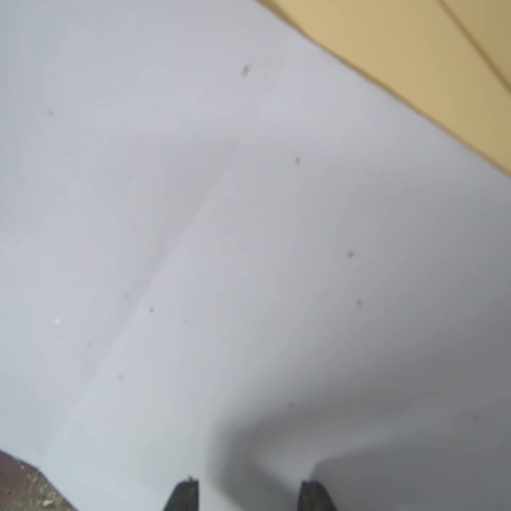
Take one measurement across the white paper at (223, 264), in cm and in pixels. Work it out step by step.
Physical span ≈ 12.9 cm
Edges: (67, 497), (353, 72)
Apparent span = √((353 - 67)² + (497 - 72)²) = 512 px
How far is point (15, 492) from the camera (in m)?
0.134
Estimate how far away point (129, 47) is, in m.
0.097
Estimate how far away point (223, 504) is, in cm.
10.4
